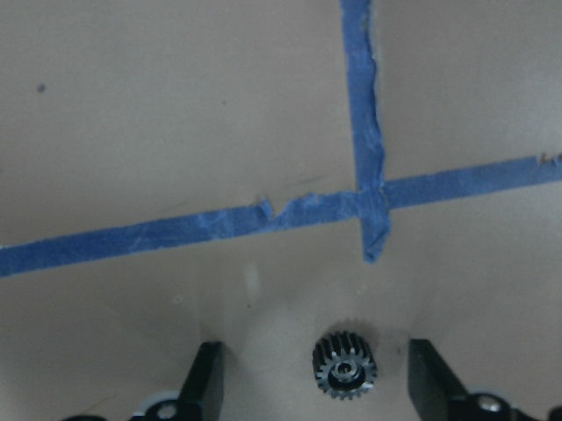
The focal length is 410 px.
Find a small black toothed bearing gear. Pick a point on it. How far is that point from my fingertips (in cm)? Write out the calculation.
Where the fingertips would meet: pixel (314, 357), depth ≈ 16.0 cm
Small black toothed bearing gear: pixel (344, 364), depth ≈ 14.6 cm
Ahead = object depth - fingertip depth = 14.6 - 16.0 = -1.4 cm
Right of the fingertips ≈ 1.0 cm
Down from the fingertips ≈ -0.3 cm
Straight-line distance = sqrt(ahead^2 + right^2 + down^2) = sqrt((-1.4)^2 + 1.0^2 + (-0.3)^2) = 1.7 cm
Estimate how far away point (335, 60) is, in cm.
12.0
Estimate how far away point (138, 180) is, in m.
0.127
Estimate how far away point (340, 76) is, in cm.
12.2
